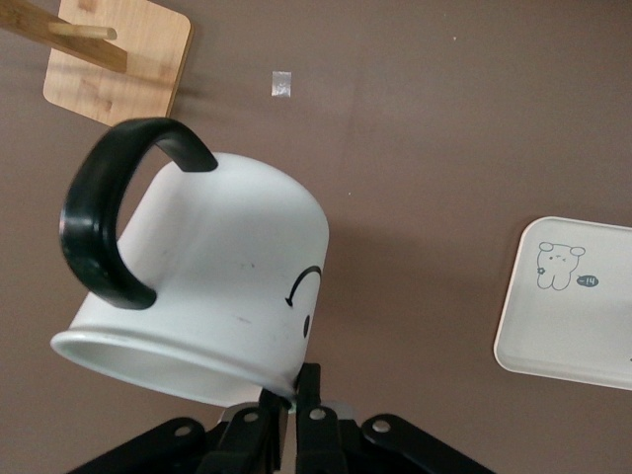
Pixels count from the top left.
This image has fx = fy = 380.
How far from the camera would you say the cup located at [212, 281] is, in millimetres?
126 millimetres
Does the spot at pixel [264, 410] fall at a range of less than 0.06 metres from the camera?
Nope
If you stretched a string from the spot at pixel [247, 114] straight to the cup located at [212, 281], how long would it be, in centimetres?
40.8 centimetres
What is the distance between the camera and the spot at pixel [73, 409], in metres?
0.599 metres
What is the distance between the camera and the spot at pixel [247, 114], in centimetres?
49.0 centimetres
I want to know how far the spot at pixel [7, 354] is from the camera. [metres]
0.585 metres
